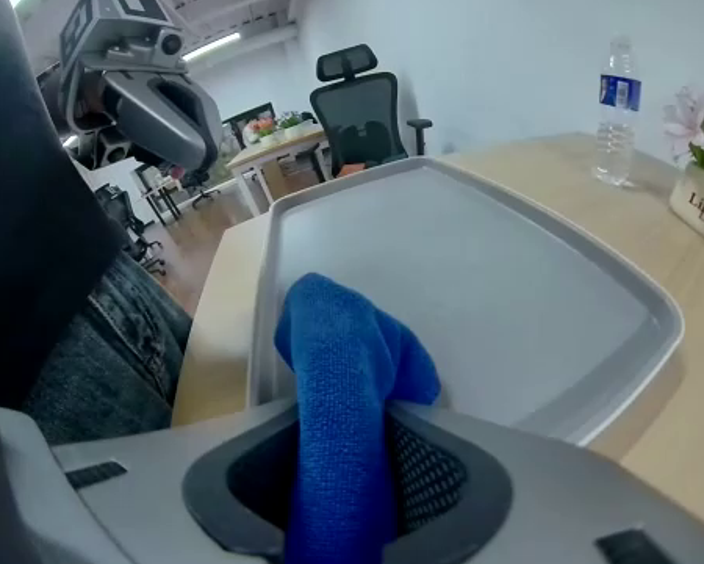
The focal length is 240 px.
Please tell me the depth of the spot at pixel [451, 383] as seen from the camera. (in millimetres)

113 millimetres

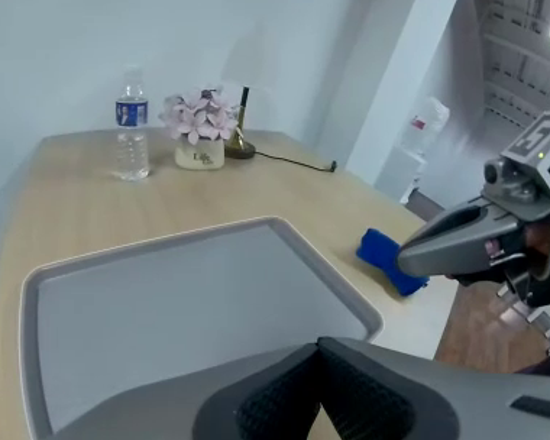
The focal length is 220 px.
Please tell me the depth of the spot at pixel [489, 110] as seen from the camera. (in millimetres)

2855 millimetres

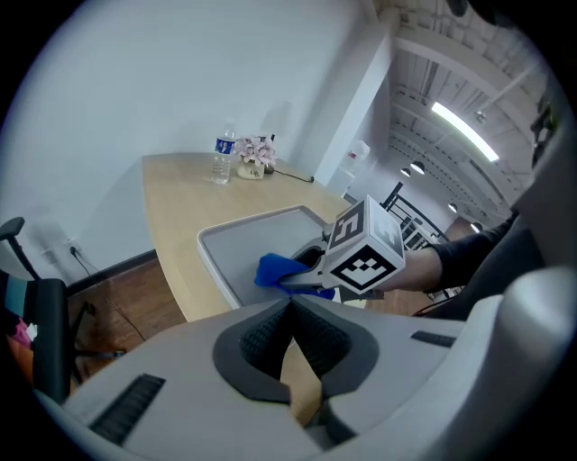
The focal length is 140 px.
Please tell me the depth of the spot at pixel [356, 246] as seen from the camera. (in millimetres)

114 millimetres

